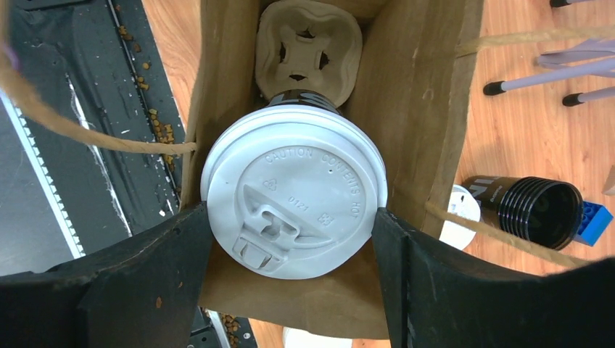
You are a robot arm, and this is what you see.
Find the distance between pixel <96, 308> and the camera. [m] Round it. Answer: Somewhere near 0.07 m.
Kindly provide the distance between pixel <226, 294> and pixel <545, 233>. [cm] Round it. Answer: Close to 43 cm.
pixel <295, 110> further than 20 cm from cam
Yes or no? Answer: no
